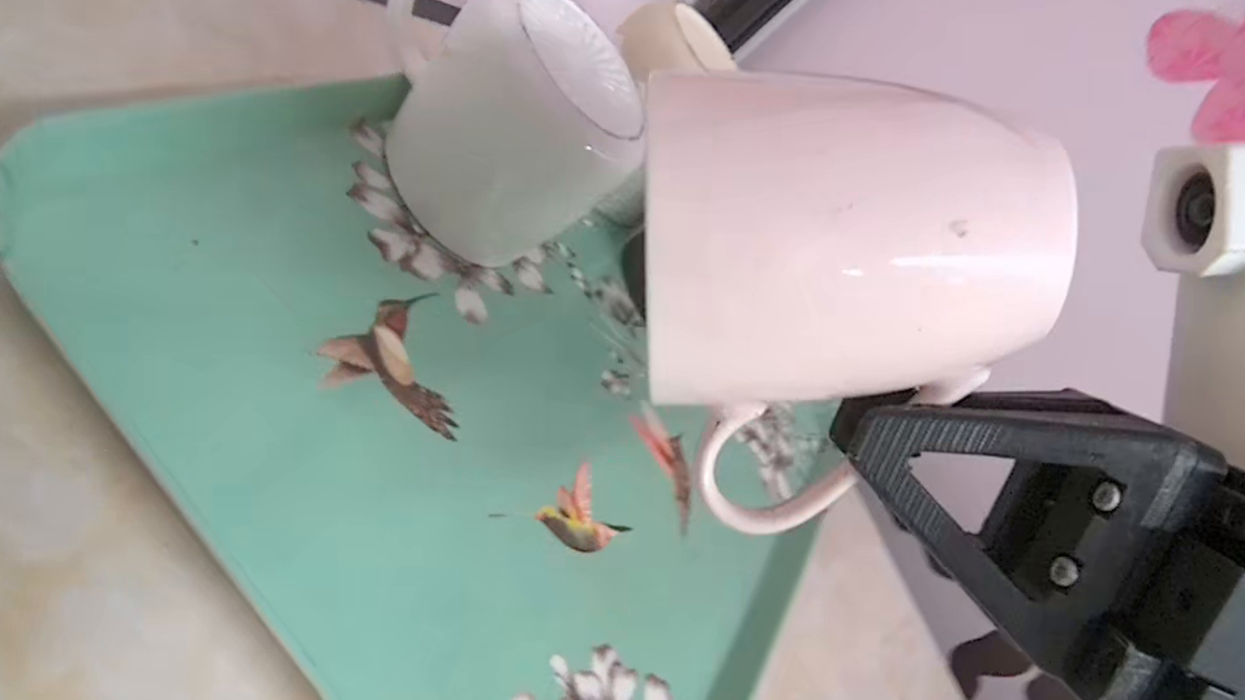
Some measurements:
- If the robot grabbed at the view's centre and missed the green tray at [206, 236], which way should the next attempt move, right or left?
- Left
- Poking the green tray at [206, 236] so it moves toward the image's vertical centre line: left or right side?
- Left
